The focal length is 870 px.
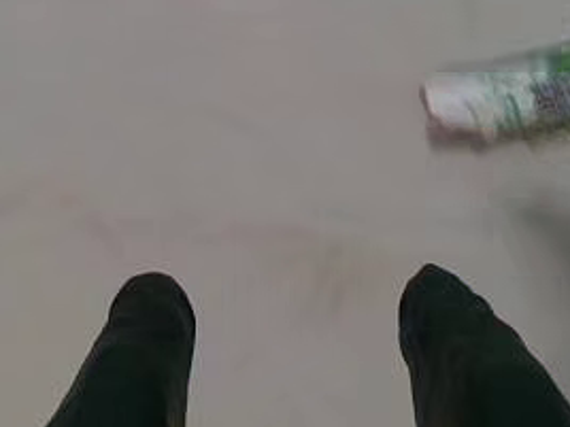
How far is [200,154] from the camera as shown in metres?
0.32

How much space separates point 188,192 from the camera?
30.8 cm

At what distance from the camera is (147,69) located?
342 millimetres

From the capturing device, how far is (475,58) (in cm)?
32.7

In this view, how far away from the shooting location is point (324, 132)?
0.32 metres

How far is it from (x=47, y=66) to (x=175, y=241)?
0.343 ft

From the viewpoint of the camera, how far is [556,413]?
7.6 cm

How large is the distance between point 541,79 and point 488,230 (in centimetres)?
6.3

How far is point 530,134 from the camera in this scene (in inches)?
12.07

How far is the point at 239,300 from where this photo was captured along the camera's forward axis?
284 millimetres

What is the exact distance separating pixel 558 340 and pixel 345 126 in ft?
0.34

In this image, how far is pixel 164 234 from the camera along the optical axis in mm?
299

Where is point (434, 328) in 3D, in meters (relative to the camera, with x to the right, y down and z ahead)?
(0.016, 0.012, 0.093)

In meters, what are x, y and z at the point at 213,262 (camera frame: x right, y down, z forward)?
(-0.024, 0.016, 0.292)

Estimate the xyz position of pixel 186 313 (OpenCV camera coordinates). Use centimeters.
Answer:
(-1.2, 1.2, 10.2)

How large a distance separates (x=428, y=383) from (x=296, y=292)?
193 millimetres

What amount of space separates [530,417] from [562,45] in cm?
27.5

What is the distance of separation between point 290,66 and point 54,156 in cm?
9.7
